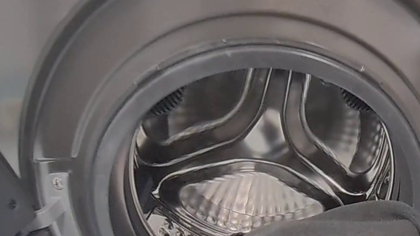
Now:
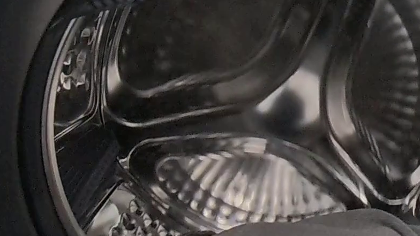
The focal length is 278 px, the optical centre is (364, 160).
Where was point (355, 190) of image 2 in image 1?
[325, 189]
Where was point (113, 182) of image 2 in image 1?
[151, 207]
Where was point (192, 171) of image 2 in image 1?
[205, 192]
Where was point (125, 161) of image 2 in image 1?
[156, 192]
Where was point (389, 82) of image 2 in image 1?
[334, 106]
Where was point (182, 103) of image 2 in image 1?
[191, 145]
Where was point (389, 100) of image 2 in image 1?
[340, 125]
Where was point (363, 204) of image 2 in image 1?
[334, 199]
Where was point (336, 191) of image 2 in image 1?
[311, 191]
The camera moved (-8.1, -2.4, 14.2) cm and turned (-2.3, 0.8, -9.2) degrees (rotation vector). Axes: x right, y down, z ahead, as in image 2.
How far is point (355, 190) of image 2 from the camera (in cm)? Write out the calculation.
Same point in image 1: (325, 189)
Lens distortion: small
With the camera's turn undone = (325, 189) rotated by (2.3, -0.8, 9.2) degrees = (318, 171)
Disparity in x = 318 - 355 = -37 px
Pixels from centre = 318 - 364 = -46 px
Depth = (focal length · move right - pixels from centre · move ahead) / disparity = (278 · (-8.1) - (-46) · 14.2) / (-37) = (-2251.8 - (-653.2)) / (-37) = -1598.6 / (-37) = 43.2 cm
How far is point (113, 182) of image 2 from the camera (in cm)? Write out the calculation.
Same point in image 1: (151, 207)
Lens distortion: too large to triangulate
Depth by eye ≈ 28.2 cm
